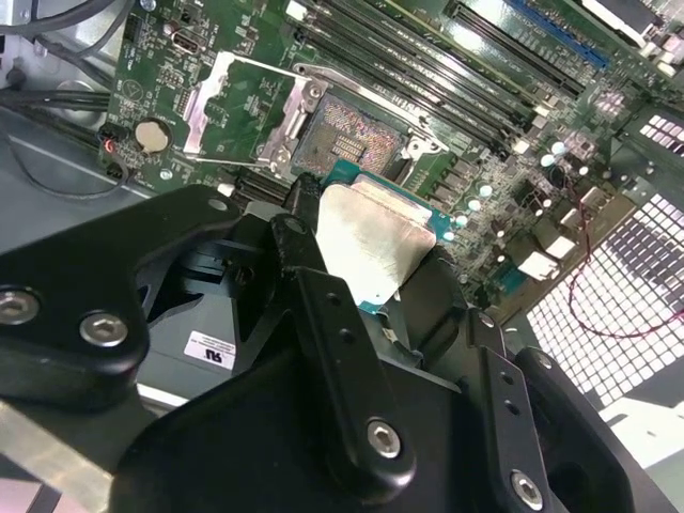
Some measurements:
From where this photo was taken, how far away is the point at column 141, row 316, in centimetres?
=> 6.5 centimetres
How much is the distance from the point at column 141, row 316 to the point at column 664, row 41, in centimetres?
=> 29.9 centimetres
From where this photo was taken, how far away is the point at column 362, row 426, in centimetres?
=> 6.1 centimetres
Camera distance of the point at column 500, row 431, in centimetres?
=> 7.6 centimetres
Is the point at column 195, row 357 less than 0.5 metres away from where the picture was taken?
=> yes
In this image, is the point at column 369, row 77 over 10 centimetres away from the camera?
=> yes
